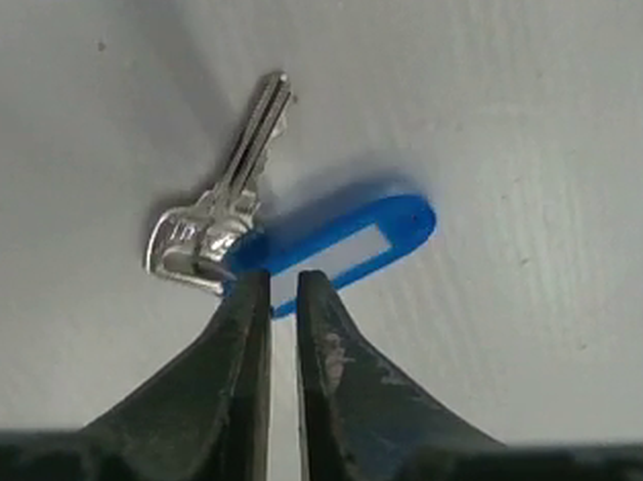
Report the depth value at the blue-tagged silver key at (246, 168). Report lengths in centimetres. 15.3
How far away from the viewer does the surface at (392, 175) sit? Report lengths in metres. 0.160
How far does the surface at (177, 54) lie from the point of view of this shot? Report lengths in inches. 5.3
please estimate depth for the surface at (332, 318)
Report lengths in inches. 4.6
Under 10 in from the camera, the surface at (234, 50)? yep
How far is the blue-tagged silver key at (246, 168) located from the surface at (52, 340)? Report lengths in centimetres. 6.4
